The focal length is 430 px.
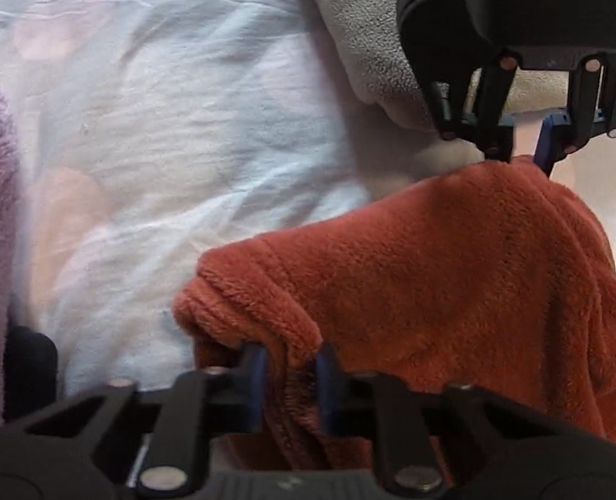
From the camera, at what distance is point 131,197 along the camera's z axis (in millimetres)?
210

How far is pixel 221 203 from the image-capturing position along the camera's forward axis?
0.725ft

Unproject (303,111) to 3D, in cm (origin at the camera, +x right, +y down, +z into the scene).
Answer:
(-0.2, -8.1, 24.8)

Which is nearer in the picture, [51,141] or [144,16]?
[51,141]

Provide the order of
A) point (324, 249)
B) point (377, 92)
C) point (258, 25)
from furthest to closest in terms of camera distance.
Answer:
point (258, 25) → point (377, 92) → point (324, 249)

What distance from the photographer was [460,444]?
0.07 metres

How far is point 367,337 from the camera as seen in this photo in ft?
0.49

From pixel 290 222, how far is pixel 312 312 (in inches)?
3.60

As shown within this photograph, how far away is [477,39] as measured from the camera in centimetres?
14.4

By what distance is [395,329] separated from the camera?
15.1cm

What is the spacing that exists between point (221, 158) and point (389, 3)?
0.13 m

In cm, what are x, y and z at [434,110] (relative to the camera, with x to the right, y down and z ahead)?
(5.6, -6.1, 18.0)

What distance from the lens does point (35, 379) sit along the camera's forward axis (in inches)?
7.15

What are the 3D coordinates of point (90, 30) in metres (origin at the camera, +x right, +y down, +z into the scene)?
(-0.138, -0.141, 0.228)

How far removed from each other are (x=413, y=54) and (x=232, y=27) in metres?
0.15

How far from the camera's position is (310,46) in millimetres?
263

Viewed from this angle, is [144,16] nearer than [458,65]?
No

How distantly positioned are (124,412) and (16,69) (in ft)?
0.80

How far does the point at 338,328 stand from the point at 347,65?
0.521ft

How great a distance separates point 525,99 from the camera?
245 millimetres

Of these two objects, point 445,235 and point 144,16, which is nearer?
point 445,235

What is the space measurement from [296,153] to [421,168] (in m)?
0.08

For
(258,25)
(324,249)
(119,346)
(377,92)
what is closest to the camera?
(324,249)
